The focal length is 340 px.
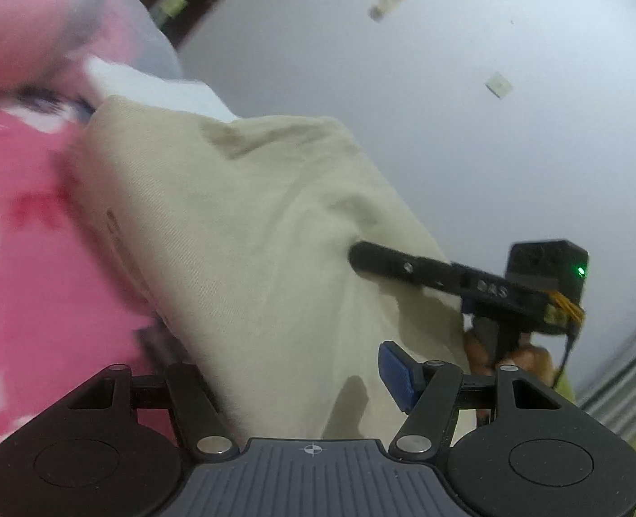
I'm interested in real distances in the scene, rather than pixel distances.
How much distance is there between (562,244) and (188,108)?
42.5 cm

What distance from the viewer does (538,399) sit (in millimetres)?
73

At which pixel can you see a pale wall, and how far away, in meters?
[448,106], 1.181 meters

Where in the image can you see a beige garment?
[244, 220]

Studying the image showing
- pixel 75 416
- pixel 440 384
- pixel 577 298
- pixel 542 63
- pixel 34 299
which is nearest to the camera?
pixel 75 416

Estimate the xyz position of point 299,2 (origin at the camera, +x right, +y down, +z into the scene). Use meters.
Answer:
(-0.088, -1.266, 1.316)

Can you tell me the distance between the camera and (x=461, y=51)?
1126 millimetres

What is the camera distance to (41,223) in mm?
338

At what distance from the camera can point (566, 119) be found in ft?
3.366

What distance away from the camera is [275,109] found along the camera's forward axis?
1412mm

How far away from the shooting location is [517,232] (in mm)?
1157

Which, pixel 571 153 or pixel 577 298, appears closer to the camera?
pixel 577 298

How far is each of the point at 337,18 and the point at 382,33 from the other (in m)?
0.231

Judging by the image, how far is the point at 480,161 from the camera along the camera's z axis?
3.844 ft

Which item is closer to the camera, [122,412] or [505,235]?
[122,412]

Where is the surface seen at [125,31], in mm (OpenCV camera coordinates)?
(-453, -544, 568)

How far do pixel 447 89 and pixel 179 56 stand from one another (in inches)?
57.58

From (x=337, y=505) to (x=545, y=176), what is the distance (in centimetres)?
143.3

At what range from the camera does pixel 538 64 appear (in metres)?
1.023
